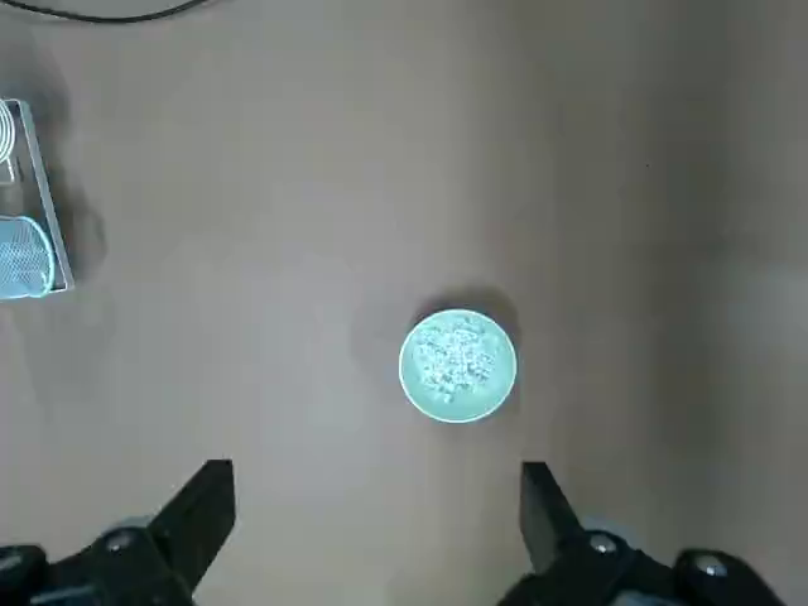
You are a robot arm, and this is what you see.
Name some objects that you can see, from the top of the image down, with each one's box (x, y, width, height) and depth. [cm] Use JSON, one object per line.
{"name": "metal dish rack", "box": [0, 98, 74, 196], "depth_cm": 59.7}
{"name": "light blue mesh cup", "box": [0, 216, 56, 83], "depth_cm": 58.1}
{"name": "light green bowl", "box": [399, 309, 119, 114], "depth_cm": 59.7}

